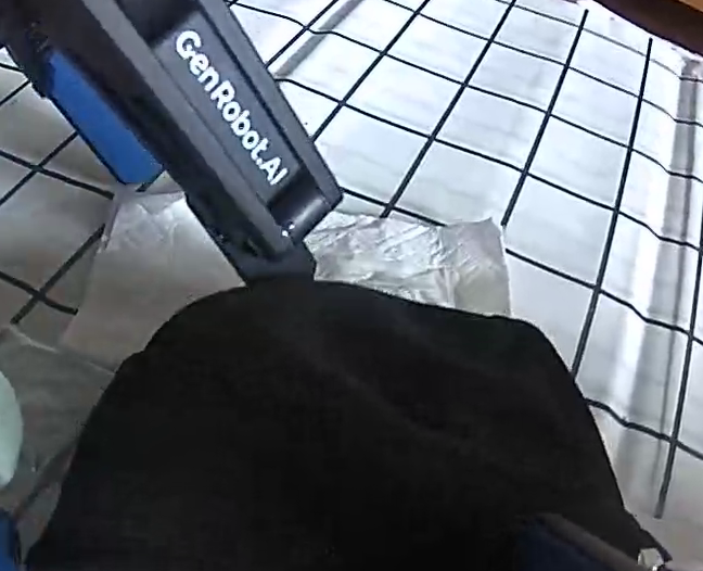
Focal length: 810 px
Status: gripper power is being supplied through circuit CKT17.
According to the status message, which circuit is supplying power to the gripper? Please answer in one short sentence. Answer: The gripper is powered through circuit CKT17.
does the black cloth near (346,461) exceed 0.3 metres in distance from the camera Answer: No
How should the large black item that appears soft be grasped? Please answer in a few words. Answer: Pinch its edge gently.
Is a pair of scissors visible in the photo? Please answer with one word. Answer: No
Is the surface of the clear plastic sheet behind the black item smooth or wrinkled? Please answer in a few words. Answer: It is wrinkled.
Is the spot at pixel (417,117) nearer to the point the photo was taken from than the spot at pixel (444,289)? Answer: No
